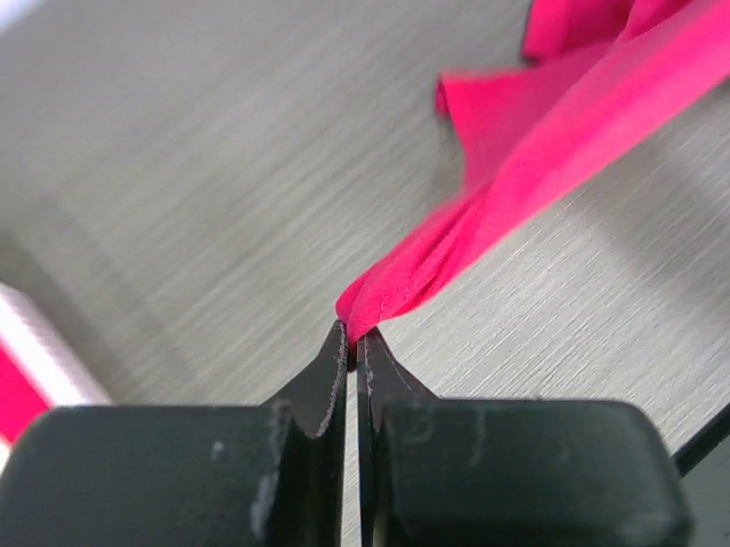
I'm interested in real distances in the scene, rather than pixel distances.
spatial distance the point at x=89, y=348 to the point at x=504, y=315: 36.9 cm.
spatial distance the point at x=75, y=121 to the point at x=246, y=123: 15.5 cm.
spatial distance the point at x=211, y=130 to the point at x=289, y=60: 9.6 cm.
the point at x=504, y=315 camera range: 40.2 cm.
